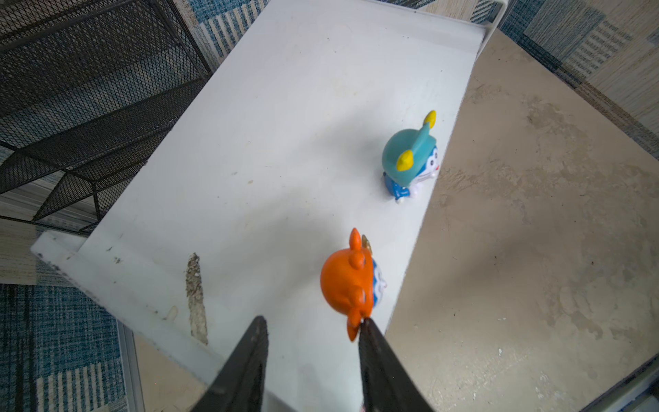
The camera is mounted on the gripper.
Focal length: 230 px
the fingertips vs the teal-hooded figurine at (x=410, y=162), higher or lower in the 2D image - lower
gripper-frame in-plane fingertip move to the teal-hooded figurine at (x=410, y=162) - 1.8 inches to the right, 2.1 inches up
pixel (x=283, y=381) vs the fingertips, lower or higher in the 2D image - lower
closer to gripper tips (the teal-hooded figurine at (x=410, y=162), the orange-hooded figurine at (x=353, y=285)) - the orange-hooded figurine
